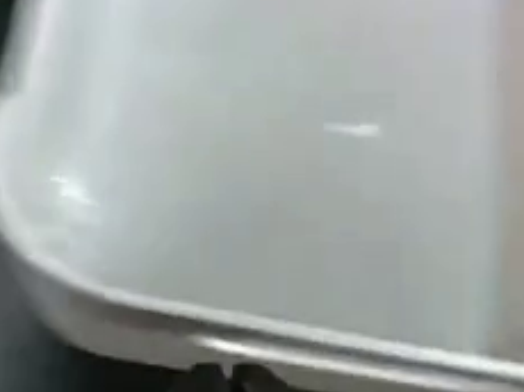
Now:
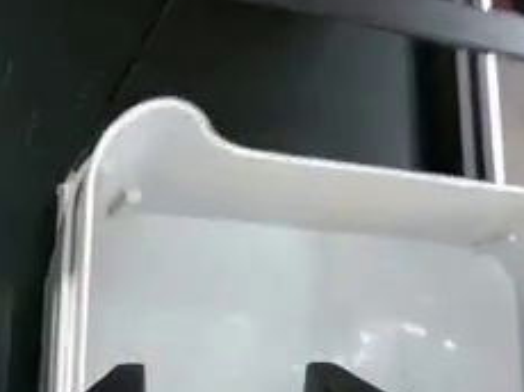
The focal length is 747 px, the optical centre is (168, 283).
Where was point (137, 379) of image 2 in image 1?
on the gripper
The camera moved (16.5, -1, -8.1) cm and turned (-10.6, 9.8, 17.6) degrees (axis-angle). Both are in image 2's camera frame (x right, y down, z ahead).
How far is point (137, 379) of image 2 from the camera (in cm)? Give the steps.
In image 1: it moves with the camera, so can't triangulate
Depth by eye ≈ 10.0 cm
